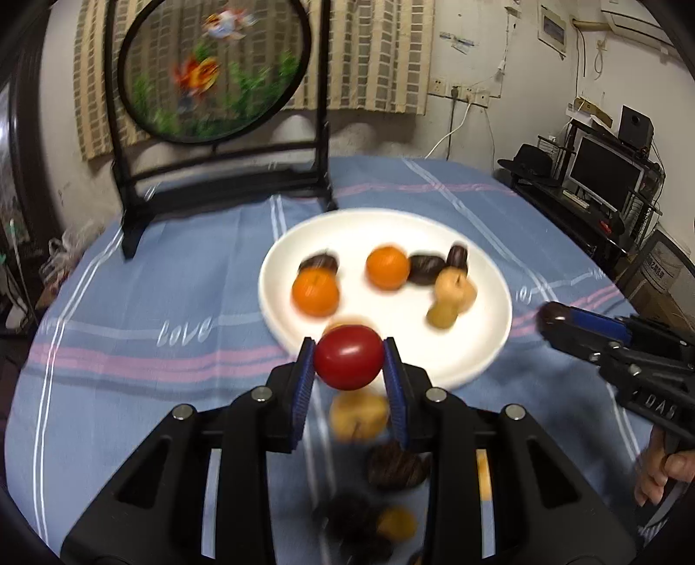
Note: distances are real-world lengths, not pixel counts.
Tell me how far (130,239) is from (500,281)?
0.515 meters

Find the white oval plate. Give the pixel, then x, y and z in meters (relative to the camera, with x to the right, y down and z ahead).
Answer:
[491,313], at (0.147, 0.039, 0.242)

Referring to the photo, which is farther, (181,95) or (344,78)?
(344,78)

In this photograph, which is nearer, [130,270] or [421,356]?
[421,356]

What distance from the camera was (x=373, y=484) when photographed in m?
0.132

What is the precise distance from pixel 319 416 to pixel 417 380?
0.404 feet

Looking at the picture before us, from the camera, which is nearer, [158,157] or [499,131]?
[158,157]

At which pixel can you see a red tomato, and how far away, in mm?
(349, 357), 104 mm

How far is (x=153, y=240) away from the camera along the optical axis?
34.2 cm

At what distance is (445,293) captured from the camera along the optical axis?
24.6cm

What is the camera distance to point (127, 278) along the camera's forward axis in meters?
0.271

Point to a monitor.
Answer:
(606, 172)

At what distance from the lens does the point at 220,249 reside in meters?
0.322

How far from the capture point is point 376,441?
16.3 centimetres

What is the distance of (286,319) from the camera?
0.742 ft

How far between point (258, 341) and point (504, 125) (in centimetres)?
143.6

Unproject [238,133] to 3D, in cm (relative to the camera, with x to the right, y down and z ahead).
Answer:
(-16.2, -21.1, 33.4)

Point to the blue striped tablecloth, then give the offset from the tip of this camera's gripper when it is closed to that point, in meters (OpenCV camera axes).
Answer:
(130, 348), offset (-0.215, 0.038, 0.063)

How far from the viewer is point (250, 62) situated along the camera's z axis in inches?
10.63

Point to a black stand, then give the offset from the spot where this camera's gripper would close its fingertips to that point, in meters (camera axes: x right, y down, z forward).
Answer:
(217, 74), offset (-0.183, -0.319, 0.134)

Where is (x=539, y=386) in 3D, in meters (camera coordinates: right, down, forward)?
(0.179, 0.104, 0.184)

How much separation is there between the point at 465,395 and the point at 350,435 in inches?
4.02
